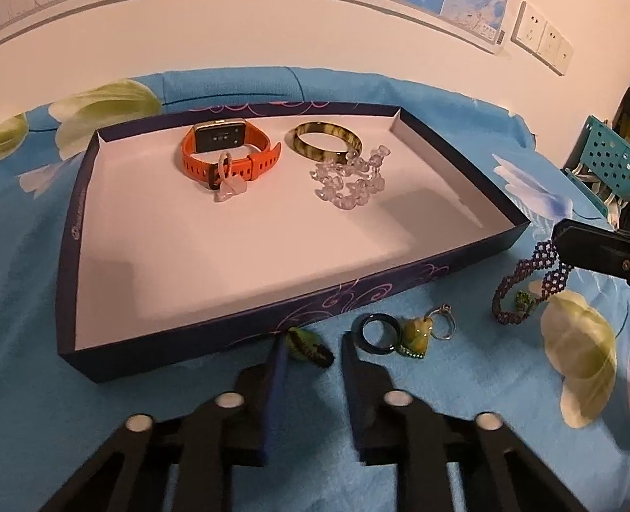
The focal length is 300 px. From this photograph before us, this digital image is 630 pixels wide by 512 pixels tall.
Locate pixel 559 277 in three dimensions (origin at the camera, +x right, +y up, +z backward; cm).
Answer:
(12.9, -1.0, -12.1)

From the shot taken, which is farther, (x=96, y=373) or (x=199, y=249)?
(x=199, y=249)

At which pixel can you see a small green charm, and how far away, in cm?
[309, 345], 12.5 cm

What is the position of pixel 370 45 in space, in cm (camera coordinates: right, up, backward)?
(6.8, 25.6, -29.9)

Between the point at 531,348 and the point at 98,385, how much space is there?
0.242 metres

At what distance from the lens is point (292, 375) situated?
12.3 cm

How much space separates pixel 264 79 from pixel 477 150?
10.99 inches

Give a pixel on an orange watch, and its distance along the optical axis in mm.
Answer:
(226,157), 180 mm

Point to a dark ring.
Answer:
[378, 334]

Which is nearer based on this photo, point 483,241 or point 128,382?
point 128,382

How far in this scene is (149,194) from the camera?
0.579 feet

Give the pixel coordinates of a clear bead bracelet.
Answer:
(349,182)

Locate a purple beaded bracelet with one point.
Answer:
(530, 278)

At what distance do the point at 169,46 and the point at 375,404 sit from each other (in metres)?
0.332

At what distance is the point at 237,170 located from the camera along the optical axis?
0.614 ft

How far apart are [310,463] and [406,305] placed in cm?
9.6

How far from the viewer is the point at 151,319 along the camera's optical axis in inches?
4.92

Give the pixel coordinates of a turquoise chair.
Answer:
(614, 160)

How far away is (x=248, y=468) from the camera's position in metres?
0.093

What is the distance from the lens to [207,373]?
116mm

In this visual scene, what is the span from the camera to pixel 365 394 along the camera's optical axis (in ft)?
0.264

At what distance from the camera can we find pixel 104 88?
0.210m

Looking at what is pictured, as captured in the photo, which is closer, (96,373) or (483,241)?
(96,373)
